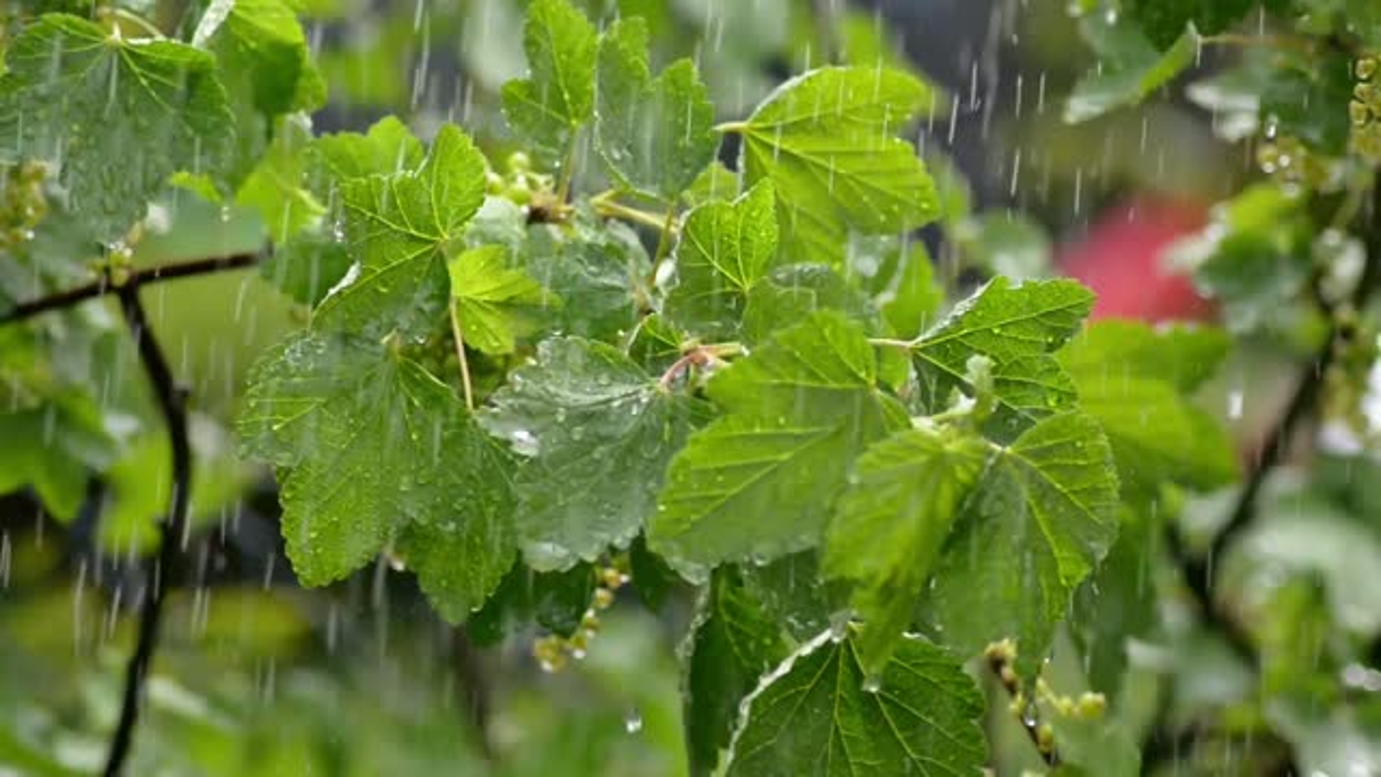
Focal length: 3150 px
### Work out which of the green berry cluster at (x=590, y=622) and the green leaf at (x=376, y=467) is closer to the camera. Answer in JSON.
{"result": "green leaf"}

